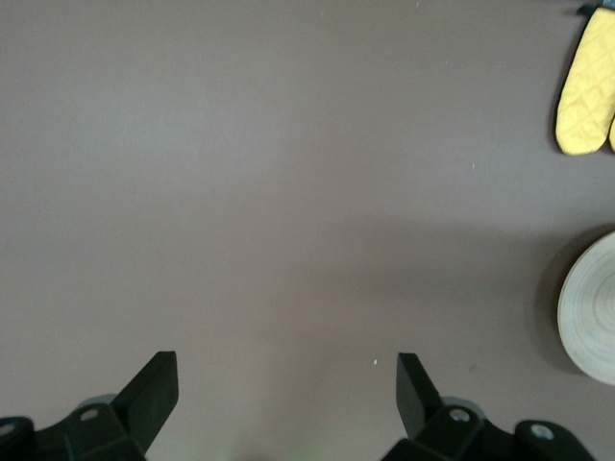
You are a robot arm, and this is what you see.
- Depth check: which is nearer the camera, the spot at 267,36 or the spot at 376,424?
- the spot at 267,36
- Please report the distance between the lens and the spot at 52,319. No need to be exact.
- 65 cm
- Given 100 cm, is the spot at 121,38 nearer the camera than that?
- yes
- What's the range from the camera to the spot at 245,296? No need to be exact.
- 66 cm
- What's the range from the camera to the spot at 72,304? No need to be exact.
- 65 cm
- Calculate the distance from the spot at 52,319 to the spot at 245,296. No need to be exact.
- 34 cm
